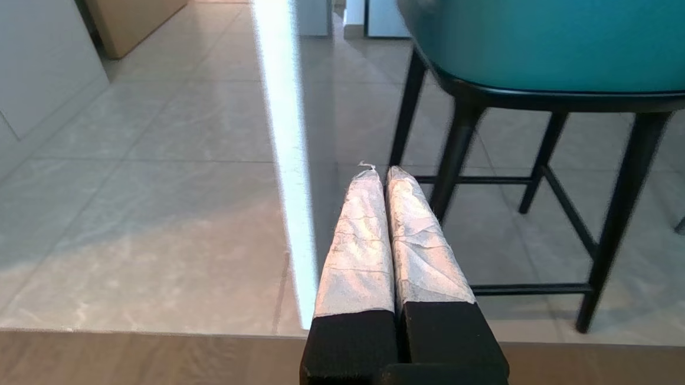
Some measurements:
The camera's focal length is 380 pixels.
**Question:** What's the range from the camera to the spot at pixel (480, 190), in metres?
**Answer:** 1.142 metres.

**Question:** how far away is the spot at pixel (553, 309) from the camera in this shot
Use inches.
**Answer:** 32.9 inches.

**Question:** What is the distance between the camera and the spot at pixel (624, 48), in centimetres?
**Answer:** 39.0 centimetres.

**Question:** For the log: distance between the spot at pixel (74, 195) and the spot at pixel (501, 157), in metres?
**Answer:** 1.333 metres.

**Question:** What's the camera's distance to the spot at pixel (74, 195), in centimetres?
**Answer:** 112.3 centimetres.

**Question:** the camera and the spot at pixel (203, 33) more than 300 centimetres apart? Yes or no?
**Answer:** No.

